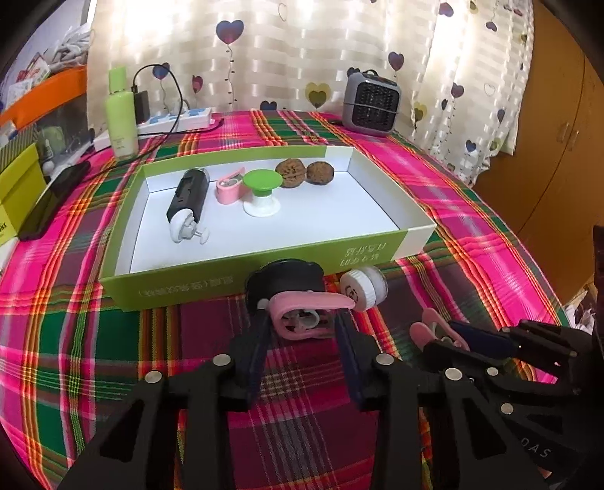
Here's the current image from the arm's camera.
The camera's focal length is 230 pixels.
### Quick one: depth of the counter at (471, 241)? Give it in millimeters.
about 222 millimeters

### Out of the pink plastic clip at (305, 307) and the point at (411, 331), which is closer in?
the pink plastic clip at (305, 307)

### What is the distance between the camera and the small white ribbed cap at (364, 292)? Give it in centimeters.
about 12.9 centimeters

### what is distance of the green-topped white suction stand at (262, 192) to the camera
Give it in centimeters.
about 18.3 centimeters

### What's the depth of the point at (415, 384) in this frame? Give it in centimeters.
about 6.3 centimeters

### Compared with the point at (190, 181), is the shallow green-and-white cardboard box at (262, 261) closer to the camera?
yes

